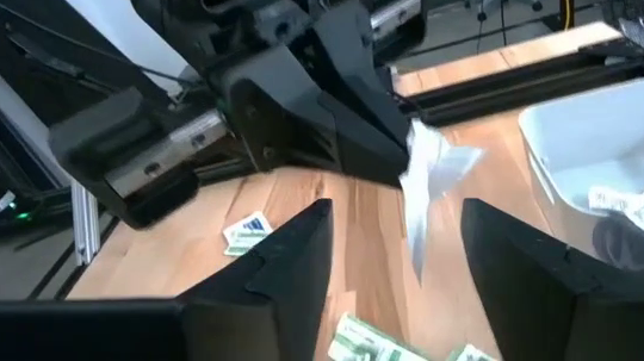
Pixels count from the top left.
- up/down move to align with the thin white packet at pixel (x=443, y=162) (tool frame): Up 3 millimeters.
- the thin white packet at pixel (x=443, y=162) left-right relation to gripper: Right.
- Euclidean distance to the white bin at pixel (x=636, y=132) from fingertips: 345 millimeters.
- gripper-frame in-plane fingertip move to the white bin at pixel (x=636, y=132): Right 240 millimeters, down 58 millimeters.
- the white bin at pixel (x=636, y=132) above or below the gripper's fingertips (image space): Above.
